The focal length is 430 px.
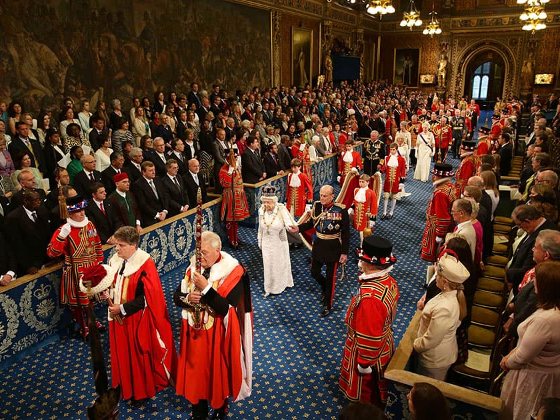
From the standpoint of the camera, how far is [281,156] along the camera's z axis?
1079 centimetres

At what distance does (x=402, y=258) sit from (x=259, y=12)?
13365 millimetres

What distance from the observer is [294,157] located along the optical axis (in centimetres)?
1149

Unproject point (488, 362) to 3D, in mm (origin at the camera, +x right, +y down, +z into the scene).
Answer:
(2000, 1461, 4058)

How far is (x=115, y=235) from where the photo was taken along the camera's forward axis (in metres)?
3.81

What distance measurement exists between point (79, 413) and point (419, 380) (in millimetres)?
3337

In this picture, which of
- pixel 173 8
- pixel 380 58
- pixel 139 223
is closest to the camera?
pixel 139 223

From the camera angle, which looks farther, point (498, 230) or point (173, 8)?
point (173, 8)

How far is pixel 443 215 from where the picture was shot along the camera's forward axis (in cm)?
674

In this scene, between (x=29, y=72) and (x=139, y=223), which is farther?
(x=29, y=72)

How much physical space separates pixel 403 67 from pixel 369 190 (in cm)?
2555

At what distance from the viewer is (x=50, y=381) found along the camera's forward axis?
15.8ft

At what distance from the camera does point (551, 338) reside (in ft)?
9.31

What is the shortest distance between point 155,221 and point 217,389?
3.93m

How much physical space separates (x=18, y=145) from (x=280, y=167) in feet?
18.0

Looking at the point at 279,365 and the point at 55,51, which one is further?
the point at 55,51

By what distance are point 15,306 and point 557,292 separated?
17.5 ft

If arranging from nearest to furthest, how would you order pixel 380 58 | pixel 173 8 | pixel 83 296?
pixel 83 296, pixel 173 8, pixel 380 58

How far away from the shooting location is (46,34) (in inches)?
401

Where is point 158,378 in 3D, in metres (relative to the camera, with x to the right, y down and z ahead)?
(-1.22, 1.69, 4.35)

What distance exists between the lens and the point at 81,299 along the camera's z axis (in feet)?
16.4

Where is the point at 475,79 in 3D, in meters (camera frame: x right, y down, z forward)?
(14.26, -9.53, 30.95)

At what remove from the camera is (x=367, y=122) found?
53.7ft
